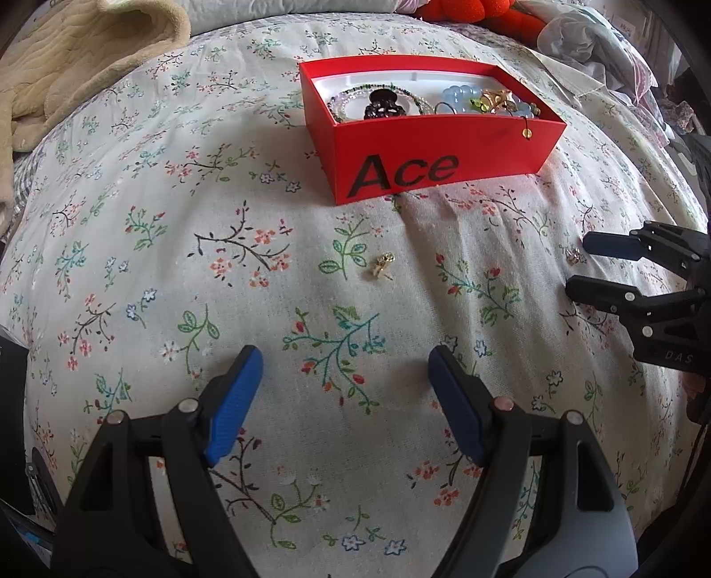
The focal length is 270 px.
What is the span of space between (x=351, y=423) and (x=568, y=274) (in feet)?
0.513

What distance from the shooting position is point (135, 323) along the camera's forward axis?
0.114 metres

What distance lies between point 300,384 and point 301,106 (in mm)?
209

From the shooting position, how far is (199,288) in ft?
0.407

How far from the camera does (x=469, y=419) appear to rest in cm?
6.9

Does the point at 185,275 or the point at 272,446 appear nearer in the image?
the point at 272,446

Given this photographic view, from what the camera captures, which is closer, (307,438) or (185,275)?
(307,438)

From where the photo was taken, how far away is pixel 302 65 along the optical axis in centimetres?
13.7

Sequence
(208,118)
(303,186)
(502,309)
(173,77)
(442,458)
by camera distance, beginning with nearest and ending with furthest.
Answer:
1. (442,458)
2. (502,309)
3. (303,186)
4. (208,118)
5. (173,77)

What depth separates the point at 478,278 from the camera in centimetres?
13.3

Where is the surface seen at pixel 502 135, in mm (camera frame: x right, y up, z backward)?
(96, 88, -129)

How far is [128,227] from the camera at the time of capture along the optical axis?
0.476ft

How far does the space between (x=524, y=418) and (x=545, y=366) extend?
0.222 feet

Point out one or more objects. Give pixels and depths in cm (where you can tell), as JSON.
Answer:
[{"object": "beige fleece blanket", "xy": [66, 66]}, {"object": "small gold earring", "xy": [381, 266], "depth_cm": 13.8}, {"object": "red box", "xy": [444, 164], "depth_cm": 14.5}]

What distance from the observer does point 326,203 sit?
0.512ft

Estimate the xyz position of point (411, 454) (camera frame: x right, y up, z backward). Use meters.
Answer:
(0.028, -0.072, -0.095)

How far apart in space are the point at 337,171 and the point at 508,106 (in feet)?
0.443

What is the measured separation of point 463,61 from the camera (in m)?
0.155
